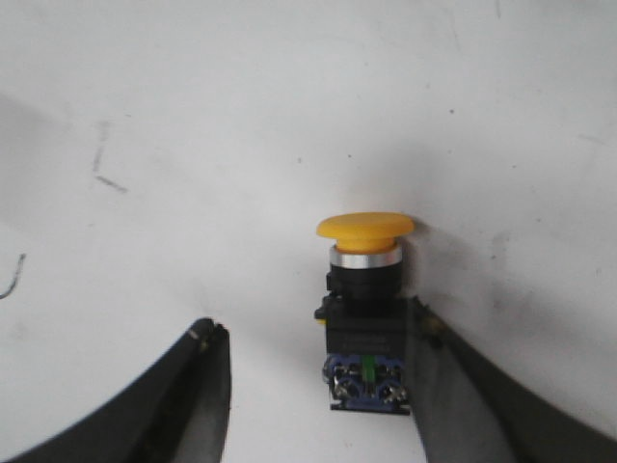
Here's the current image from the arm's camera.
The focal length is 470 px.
The z-distance from the camera to the spot at pixel (501, 206) is 7.6 inches.
Measured from the camera, the spot at pixel (382, 420) is 8.4 inches away.
The distance of the spot at pixel (467, 50) from the spot at pixel (509, 97) is about 1.0 inches.
Judging by eye, the spot at pixel (49, 35) is 8.8 inches from the camera.
The camera sees the spot at pixel (389, 241) at a depth of 7.2 inches.
